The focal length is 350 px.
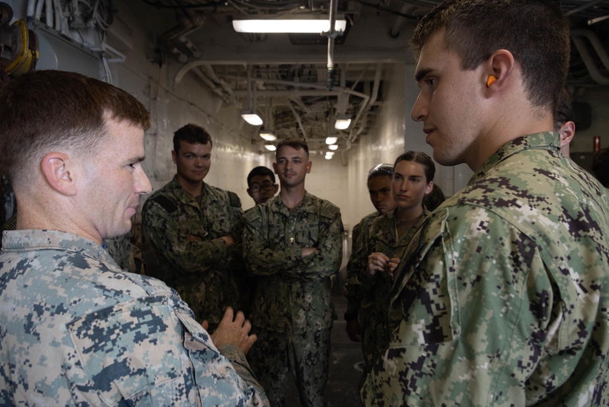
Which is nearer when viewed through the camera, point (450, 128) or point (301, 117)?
point (450, 128)

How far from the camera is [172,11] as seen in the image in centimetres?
450

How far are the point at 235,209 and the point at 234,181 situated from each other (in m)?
5.36

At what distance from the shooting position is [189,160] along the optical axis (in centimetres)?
289

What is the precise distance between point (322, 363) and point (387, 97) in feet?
17.6

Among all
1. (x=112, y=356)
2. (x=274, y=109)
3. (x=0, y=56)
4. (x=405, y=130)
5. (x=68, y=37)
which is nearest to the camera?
(x=112, y=356)

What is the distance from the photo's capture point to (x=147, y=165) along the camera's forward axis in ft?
13.4

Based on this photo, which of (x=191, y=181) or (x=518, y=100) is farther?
(x=191, y=181)

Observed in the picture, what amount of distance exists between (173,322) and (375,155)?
319 inches

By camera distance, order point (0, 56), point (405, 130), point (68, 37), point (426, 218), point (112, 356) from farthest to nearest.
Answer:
point (405, 130)
point (68, 37)
point (0, 56)
point (426, 218)
point (112, 356)

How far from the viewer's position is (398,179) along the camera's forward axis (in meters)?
2.52

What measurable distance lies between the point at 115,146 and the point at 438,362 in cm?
92

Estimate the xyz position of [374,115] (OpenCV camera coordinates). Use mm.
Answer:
(1759, -2214, 8901)

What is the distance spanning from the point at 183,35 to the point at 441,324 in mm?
4389

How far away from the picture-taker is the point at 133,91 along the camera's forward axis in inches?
147

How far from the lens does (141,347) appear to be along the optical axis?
73 cm

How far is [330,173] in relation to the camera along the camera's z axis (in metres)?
17.1

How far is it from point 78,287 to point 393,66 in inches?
234

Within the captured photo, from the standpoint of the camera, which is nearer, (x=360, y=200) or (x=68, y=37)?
(x=68, y=37)

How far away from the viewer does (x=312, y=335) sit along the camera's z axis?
2.57m

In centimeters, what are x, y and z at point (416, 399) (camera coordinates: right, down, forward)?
(24, 42, 77)

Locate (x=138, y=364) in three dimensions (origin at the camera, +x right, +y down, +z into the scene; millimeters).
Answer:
(-345, 335, 732)

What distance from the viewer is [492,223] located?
29.4 inches
